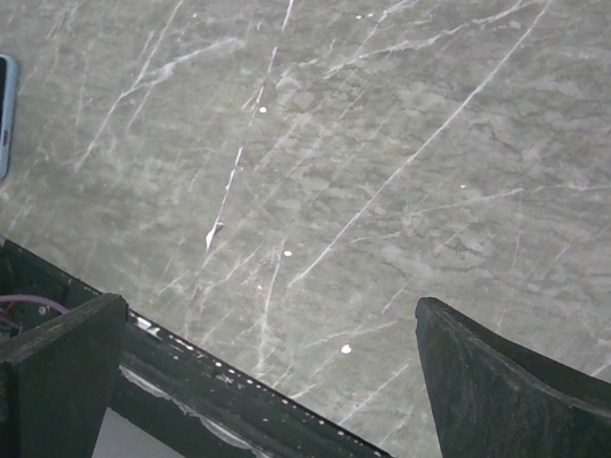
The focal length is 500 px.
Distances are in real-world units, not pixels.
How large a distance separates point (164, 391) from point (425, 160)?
36.5cm

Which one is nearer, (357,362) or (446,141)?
(446,141)

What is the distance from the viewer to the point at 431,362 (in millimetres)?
134

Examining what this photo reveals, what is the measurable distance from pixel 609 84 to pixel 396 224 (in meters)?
0.20

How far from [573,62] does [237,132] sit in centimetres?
29.9

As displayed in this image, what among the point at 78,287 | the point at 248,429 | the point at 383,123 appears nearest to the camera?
the point at 383,123

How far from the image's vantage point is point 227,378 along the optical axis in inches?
20.15

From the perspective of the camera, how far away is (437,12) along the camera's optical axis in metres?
0.43

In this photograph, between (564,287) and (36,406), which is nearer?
(36,406)

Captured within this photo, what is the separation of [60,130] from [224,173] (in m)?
0.23

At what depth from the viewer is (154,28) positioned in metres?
0.53

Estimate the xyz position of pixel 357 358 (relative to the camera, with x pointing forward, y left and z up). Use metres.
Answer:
(0.467, -0.049, -0.122)

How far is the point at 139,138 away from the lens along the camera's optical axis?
1.774 feet

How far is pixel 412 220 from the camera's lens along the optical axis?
1.465 ft

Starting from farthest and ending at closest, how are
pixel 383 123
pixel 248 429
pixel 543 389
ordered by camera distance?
1. pixel 248 429
2. pixel 383 123
3. pixel 543 389

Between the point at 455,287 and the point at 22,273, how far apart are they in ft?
1.65

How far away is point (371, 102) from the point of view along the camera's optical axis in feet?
1.50

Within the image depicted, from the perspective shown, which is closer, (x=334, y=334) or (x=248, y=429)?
(x=334, y=334)

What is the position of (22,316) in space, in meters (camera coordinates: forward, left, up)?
(0.595, 0.349, -0.107)

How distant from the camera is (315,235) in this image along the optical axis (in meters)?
0.48

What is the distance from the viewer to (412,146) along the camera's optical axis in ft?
1.46

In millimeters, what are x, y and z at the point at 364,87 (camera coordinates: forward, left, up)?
(458, -53, 128)

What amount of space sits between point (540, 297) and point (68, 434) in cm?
39.2
